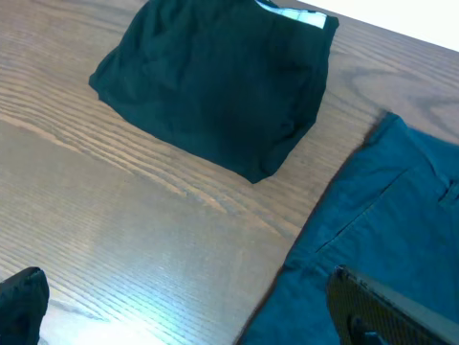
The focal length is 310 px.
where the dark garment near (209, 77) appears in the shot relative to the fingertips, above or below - Above.
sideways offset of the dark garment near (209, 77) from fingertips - Right by 3 cm.
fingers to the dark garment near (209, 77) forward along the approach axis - 37 cm.
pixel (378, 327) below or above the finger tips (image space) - Below.
